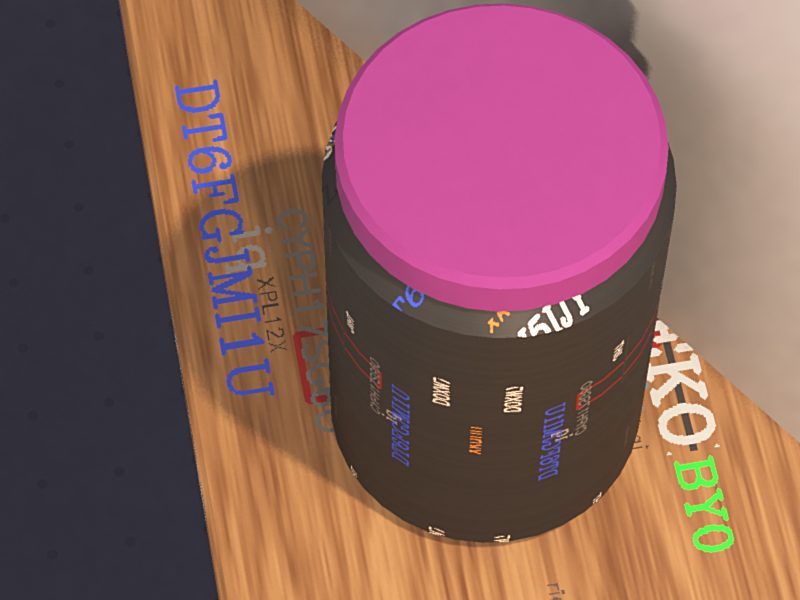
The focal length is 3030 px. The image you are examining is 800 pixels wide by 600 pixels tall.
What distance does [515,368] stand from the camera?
0.735 m

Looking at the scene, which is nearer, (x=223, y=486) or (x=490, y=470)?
(x=490, y=470)

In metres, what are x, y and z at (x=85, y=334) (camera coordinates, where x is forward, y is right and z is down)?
(1.678, -0.174, 0.019)

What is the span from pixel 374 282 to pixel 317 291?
0.478ft

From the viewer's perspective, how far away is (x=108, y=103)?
5.740 feet

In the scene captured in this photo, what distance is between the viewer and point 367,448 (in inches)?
31.87

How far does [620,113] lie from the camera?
2.386 ft

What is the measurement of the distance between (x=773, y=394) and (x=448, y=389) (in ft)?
0.427

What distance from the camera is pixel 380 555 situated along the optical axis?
832mm

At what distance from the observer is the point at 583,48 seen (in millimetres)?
736

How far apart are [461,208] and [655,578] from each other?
0.527 feet

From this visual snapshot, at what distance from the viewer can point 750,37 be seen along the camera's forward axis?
2.366 feet

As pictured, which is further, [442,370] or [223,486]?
[223,486]

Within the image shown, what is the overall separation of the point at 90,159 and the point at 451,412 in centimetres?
99.6

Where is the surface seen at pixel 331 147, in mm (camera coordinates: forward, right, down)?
(744, -17, -37)

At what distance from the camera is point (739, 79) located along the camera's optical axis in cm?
73.9

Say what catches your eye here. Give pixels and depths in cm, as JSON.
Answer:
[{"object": "jar", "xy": [494, 268], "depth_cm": 70.7}]

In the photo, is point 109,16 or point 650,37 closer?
point 650,37
